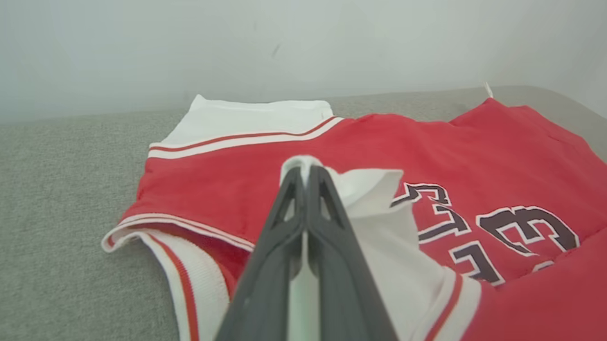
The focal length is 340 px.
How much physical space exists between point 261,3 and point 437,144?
0.901ft

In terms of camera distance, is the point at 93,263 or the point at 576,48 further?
the point at 576,48

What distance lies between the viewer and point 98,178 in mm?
211

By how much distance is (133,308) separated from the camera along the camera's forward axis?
0.152 metres

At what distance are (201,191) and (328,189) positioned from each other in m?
0.136

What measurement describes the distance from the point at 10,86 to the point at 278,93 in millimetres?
323

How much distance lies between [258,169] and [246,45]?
26.6 centimetres

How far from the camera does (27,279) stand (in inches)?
6.02

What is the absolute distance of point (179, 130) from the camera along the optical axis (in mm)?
264

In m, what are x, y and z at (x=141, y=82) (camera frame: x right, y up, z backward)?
(-0.204, 0.110, -0.417)

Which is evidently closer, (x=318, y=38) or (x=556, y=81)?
(x=318, y=38)

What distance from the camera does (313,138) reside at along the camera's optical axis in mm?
288

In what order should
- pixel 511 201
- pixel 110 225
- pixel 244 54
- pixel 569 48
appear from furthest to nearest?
1. pixel 569 48
2. pixel 244 54
3. pixel 511 201
4. pixel 110 225

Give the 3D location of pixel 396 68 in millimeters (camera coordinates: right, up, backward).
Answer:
(158, 174, -570)

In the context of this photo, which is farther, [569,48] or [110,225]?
[569,48]

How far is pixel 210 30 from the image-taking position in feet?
1.351

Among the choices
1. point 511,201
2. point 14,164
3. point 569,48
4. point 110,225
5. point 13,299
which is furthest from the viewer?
point 569,48

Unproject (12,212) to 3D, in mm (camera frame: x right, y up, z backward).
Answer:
(-161, -23, -180)

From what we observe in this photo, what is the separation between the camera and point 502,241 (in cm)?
23.4

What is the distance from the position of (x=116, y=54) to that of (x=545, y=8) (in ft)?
2.421

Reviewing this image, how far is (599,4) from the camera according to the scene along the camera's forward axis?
2.224 feet

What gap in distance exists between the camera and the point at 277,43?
0.459m
